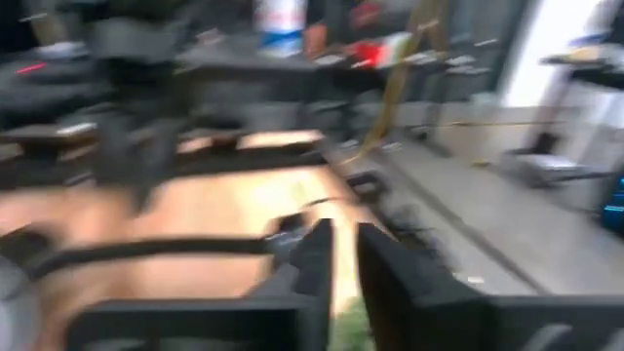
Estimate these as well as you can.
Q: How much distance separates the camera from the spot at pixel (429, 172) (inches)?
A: 103.1 inches
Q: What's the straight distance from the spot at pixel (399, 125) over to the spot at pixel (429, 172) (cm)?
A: 99.0 centimeters
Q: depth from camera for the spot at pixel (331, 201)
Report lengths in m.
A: 0.535 meters
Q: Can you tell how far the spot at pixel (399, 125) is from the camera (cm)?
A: 346.1 centimeters
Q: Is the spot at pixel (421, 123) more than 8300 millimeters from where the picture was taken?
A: No
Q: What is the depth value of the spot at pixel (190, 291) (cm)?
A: 34.4 centimeters
